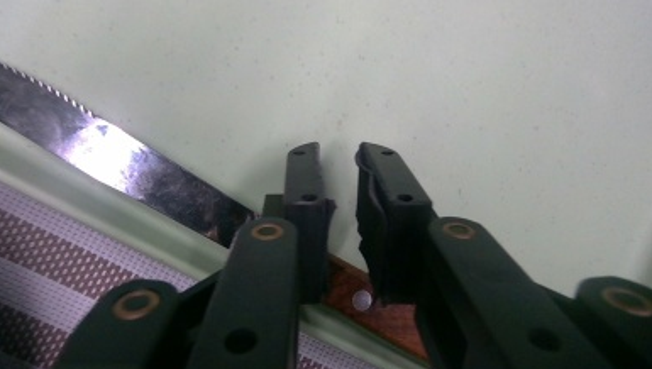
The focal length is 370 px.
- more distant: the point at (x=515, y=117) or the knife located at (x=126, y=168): The point at (x=515, y=117).
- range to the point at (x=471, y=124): 0.126 metres.
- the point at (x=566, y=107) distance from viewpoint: 0.135 metres.
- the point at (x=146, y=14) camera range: 0.105 metres.
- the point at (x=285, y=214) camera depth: 0.078 metres.
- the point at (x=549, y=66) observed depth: 0.134 metres.
